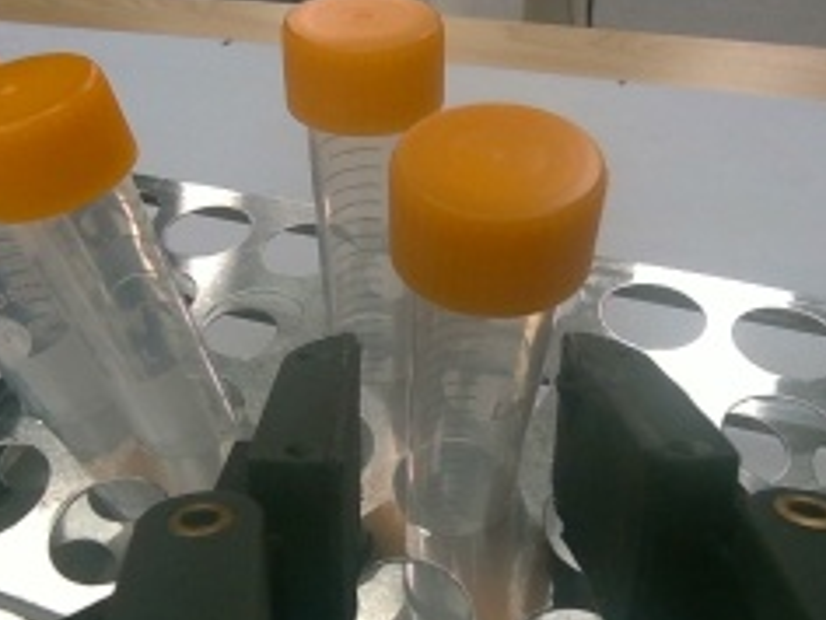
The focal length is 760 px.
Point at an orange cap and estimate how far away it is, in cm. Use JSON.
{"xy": [362, 36], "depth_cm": 9.2}
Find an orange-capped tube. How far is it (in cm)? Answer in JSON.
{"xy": [495, 166], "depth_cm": 7.3}
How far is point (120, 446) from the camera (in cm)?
12.1
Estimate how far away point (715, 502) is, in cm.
7.4
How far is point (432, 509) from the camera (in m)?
0.109
